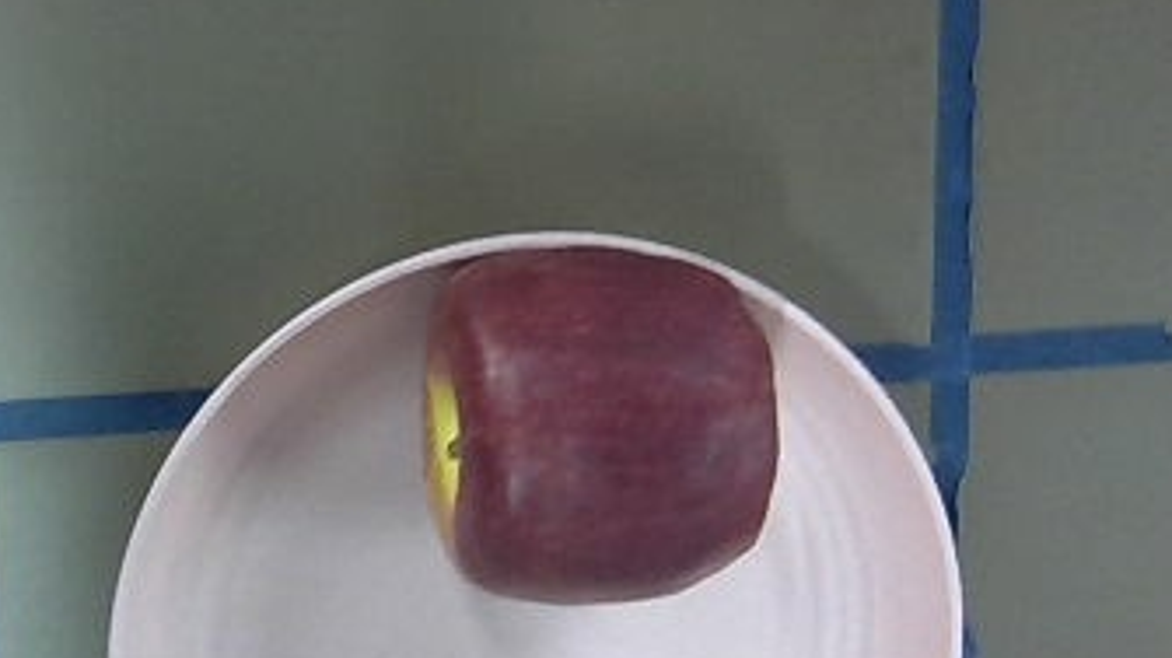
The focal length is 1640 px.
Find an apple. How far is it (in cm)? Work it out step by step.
Position in the image: (599, 379)
Edge pixels: (601, 246), (601, 600)
Apparent size = 600 - 246 = 354 px
True size ≈ 7.3 cm
Distance = focal length · true size / apparent size = 1640 · 7.3 / 354 = 33.8 cm
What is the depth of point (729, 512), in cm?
32.6
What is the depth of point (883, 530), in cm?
38.6
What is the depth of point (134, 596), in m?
0.371
